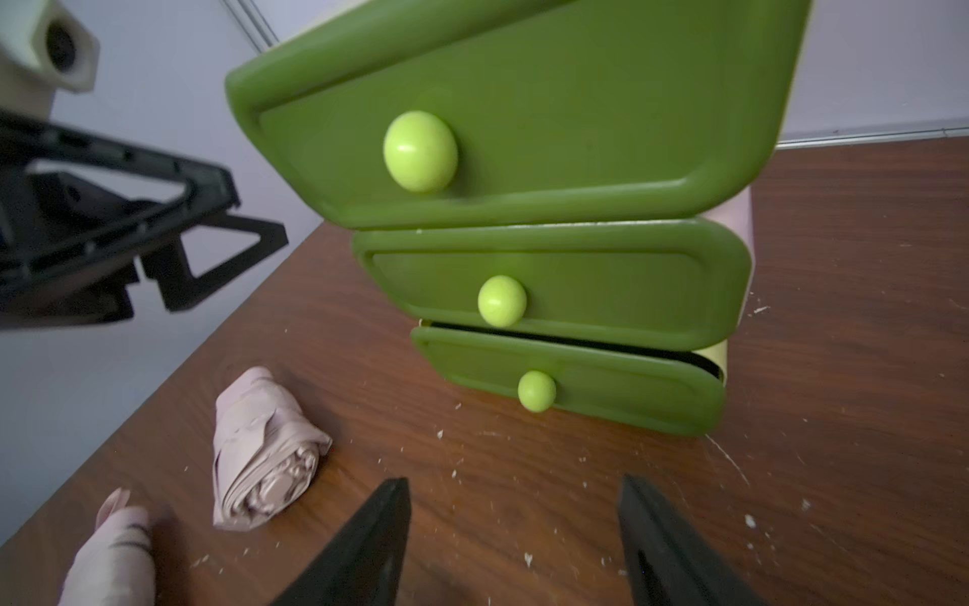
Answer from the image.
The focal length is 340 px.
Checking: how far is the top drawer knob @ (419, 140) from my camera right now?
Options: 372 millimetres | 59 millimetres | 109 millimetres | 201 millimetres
109 millimetres
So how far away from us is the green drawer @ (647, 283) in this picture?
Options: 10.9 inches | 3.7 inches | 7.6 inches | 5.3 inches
5.3 inches
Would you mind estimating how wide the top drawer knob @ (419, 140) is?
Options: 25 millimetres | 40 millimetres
25 millimetres
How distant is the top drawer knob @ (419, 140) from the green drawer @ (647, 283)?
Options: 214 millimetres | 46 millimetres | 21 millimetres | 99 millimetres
99 millimetres
